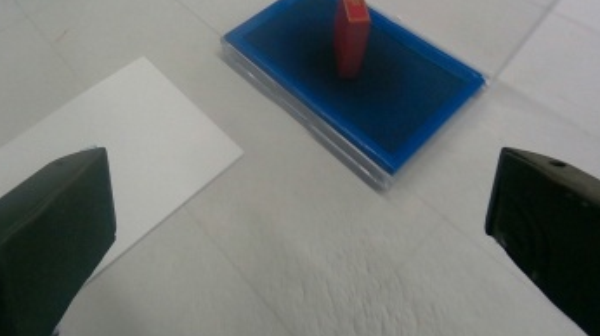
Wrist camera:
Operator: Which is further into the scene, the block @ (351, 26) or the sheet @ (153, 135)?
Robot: The sheet.
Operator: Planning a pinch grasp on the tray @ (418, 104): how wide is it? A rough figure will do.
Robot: 9 centimetres.
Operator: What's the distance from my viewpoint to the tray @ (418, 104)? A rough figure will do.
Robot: 20 centimetres.
